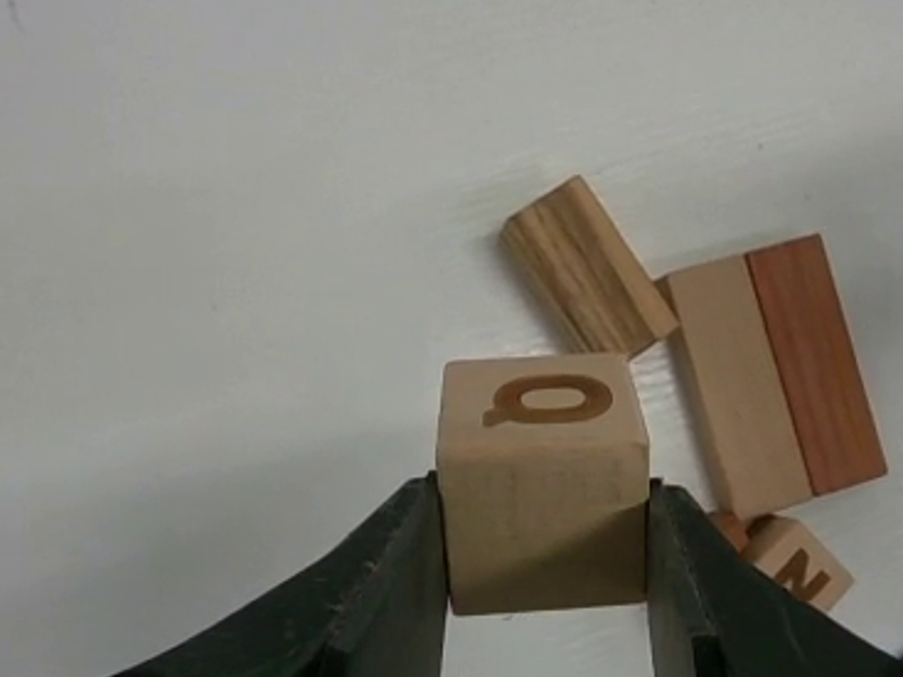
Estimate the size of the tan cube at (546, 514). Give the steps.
Real size ≈ 4.0 cm
Endpoints: (538, 357), (551, 610)
Apparent size = √((551 - 538)² + (610 - 357)²) = 253 px
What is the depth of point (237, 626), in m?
0.090
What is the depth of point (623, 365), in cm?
15.4
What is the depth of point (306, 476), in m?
0.317
